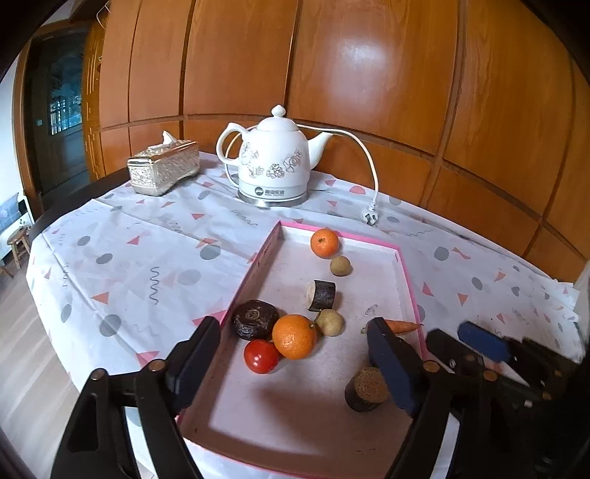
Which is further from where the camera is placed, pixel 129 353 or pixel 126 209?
pixel 126 209

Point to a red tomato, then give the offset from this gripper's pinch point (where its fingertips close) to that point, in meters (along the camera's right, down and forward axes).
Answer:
(260, 355), offset (-0.026, 0.046, 0.040)

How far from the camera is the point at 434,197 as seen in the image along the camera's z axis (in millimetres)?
461

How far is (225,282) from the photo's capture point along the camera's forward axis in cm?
26.6

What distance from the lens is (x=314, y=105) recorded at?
1.476 ft

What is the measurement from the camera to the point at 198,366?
0.268ft

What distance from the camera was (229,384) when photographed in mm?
166

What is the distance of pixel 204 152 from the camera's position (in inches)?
24.85

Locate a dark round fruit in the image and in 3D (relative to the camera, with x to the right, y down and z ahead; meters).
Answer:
[254, 318], at (-0.034, 0.056, 0.198)

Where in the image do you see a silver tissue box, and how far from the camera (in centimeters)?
(164, 168), 43.4 centimeters

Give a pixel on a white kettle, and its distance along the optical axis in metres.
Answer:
(273, 165), 0.385 metres

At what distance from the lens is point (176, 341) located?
7.49 inches

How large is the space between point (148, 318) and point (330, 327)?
193 millimetres

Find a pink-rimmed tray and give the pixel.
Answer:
(401,265)

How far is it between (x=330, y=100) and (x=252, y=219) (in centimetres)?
34.3

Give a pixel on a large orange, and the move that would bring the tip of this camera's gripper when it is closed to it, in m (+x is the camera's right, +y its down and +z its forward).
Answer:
(294, 335), offset (0.001, 0.029, 0.044)

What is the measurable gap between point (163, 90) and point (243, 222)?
66.6 centimetres

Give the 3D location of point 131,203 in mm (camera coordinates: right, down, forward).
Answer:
(-367, -121, 411)

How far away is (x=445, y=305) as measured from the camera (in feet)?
0.896

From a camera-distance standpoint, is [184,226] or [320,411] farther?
[184,226]

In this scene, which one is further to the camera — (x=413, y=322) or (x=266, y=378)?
(x=413, y=322)

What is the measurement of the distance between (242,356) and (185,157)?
0.501m

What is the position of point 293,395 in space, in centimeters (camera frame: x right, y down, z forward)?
(0.1, 11.7, 16.5)
